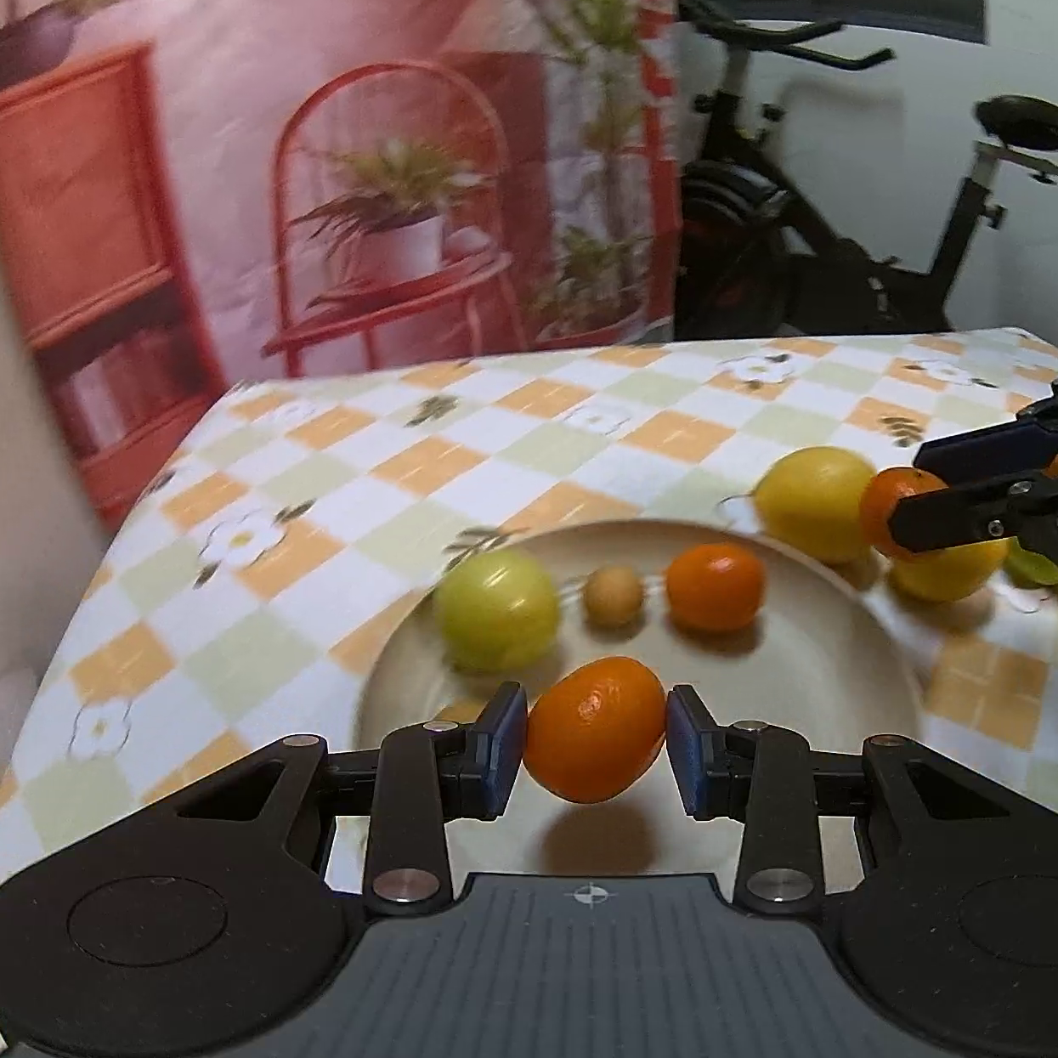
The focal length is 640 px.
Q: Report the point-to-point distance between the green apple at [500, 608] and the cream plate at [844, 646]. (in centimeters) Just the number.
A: 13.5
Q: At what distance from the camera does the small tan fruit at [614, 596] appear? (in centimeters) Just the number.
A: 25.3
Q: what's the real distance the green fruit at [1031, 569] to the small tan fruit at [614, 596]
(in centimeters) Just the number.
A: 21.6
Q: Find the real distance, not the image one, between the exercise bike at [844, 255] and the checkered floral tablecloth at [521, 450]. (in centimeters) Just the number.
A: 103.2
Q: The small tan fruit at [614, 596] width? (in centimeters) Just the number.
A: 2.5
